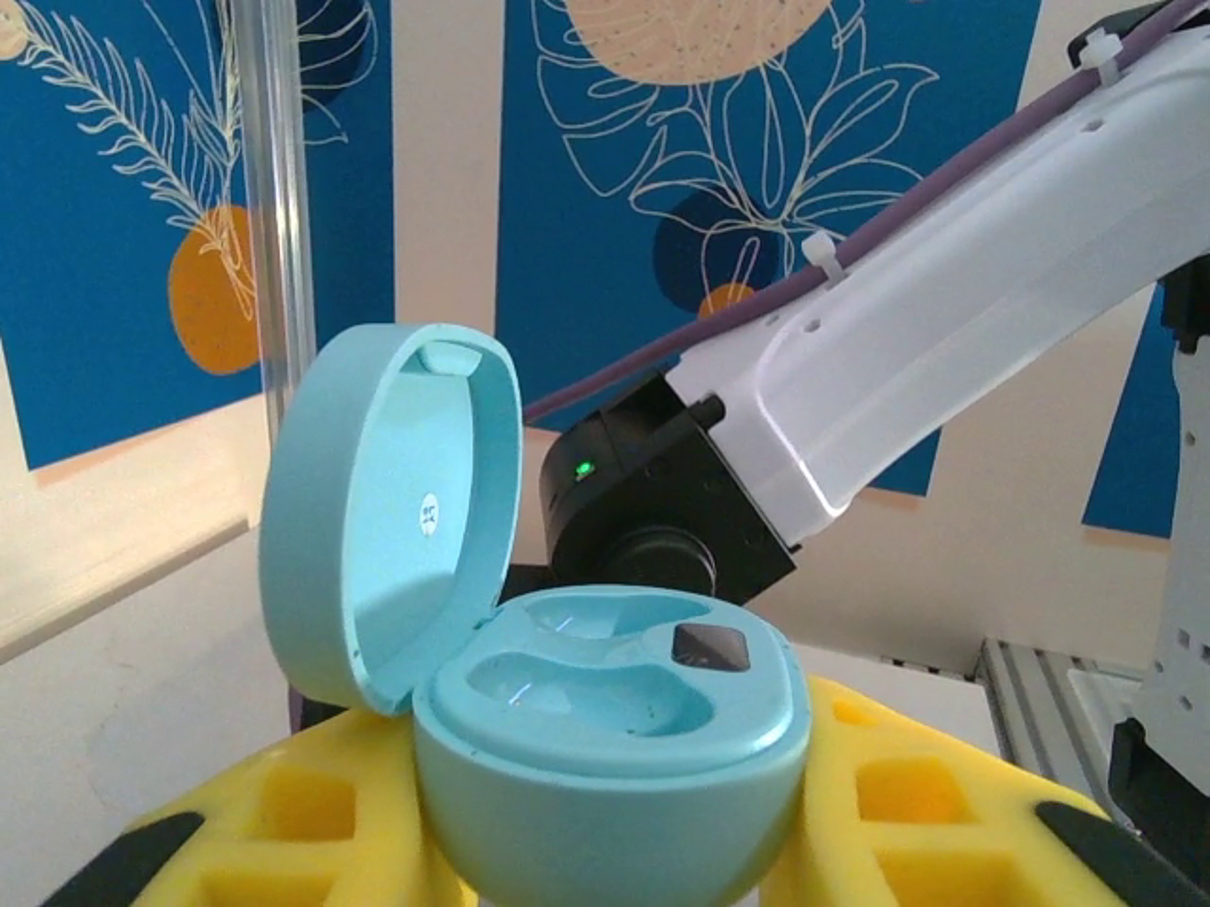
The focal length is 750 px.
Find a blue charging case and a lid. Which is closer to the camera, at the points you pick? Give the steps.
Blue charging case: at (611, 798), depth: about 6.4 cm
Lid: at (392, 492), depth: about 9.2 cm
Depths: 6.4 < 9.2
Answer: blue charging case
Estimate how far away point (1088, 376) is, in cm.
58.4
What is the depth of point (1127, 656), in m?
0.639
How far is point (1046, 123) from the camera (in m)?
0.219
